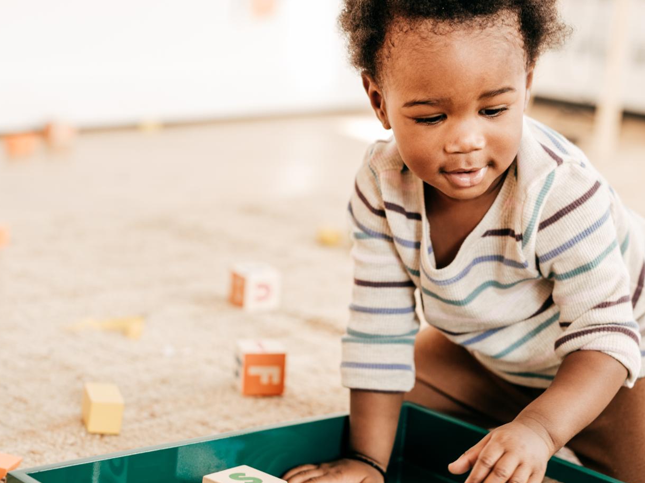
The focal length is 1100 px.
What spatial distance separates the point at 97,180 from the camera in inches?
84.2

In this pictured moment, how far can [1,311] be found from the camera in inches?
52.2

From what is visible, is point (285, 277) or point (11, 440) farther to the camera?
point (285, 277)

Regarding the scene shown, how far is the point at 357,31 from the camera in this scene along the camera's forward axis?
0.85 meters

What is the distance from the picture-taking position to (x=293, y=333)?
1.35 m

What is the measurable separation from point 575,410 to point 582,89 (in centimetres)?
289

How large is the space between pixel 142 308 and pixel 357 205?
1.68ft

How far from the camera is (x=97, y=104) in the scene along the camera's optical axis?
273 centimetres

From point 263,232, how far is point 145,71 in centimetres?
115

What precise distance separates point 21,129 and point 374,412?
1856 mm

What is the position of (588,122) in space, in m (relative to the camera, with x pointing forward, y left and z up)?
(3.30, -0.80, 0.36)

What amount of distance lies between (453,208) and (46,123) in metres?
1.90

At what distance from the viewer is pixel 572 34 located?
0.92 m

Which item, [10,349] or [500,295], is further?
[10,349]

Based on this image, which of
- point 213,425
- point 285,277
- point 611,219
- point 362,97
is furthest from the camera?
point 362,97

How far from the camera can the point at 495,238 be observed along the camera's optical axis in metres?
0.89

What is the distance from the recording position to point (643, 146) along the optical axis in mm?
2990

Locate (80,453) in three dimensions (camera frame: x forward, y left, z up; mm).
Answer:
(963, 211, -185)

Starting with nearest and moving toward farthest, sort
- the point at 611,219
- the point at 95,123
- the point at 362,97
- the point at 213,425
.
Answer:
1. the point at 611,219
2. the point at 213,425
3. the point at 95,123
4. the point at 362,97

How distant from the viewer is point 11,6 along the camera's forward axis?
8.27 feet

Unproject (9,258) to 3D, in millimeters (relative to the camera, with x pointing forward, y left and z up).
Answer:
(1548, 439, -24)

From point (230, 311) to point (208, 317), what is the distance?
4cm

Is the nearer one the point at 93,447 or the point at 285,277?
the point at 93,447
